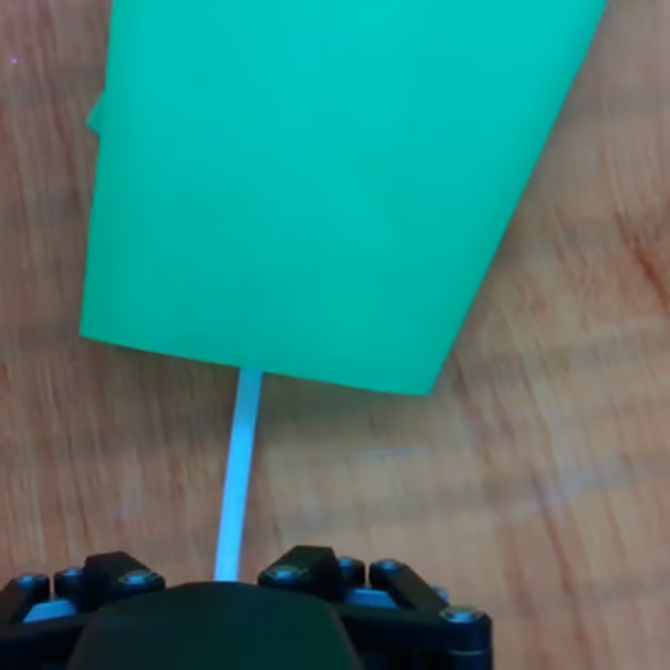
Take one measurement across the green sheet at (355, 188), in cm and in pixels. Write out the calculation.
True size ≈ 13.0 cm
Endpoints: (98, 174), (518, 198)
Apparent size = √((518 − 98)² + (198 − 174)²) = 421 px
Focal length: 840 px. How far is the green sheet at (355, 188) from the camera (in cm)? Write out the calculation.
Distance from the camera = focal length × true size ÷ apparent size = 840 × 13.0 ÷ 421 = 25.9 cm
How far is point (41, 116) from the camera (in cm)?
28.1
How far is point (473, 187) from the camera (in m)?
0.259
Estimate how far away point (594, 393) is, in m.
0.283
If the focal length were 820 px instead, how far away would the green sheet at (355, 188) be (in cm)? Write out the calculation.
Distance from the camera = focal length × true size ÷ apparent size = 820 × 13.0 ÷ 421 = 25.3 cm
